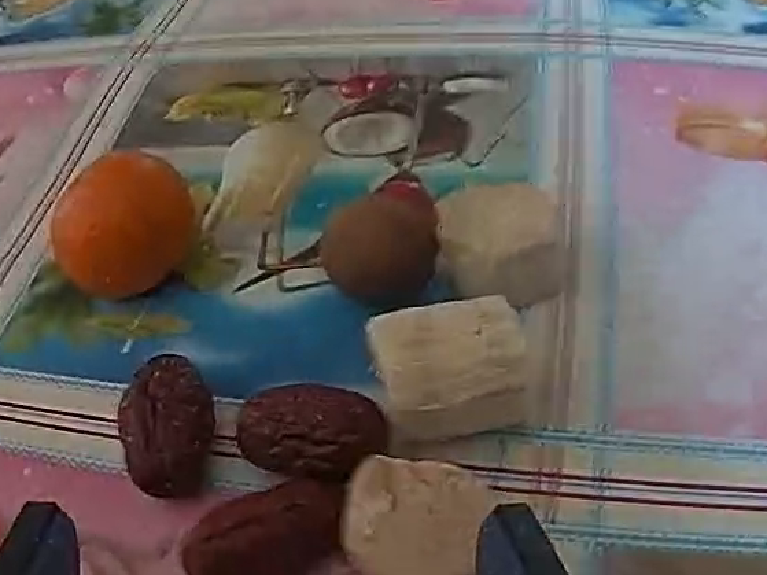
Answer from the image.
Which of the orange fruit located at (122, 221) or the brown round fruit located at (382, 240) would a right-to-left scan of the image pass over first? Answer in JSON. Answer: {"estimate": "the brown round fruit"}
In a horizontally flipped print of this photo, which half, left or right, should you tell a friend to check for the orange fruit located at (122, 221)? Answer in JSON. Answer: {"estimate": "right"}
